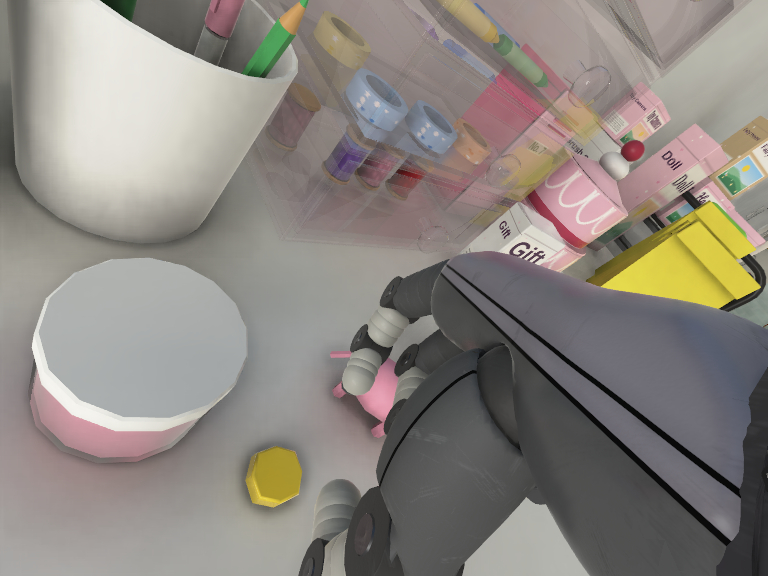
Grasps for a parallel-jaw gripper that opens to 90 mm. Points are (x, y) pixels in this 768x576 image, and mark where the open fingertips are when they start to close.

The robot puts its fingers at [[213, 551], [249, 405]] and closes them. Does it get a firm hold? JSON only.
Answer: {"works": false, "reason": "slips"}

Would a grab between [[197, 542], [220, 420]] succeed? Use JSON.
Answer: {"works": false, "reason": "misses"}

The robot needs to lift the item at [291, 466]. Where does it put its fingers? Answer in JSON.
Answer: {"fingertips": [[260, 528], [277, 436]]}

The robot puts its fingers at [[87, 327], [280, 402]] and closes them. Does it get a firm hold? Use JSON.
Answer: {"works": false, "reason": "finger_hits_object"}

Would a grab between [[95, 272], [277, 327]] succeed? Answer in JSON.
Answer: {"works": false, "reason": "slips"}

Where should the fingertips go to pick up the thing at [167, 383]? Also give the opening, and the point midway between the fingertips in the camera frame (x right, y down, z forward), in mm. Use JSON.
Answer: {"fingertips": [[6, 326], [240, 399]], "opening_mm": 90, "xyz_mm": [-103, 33, 164]}

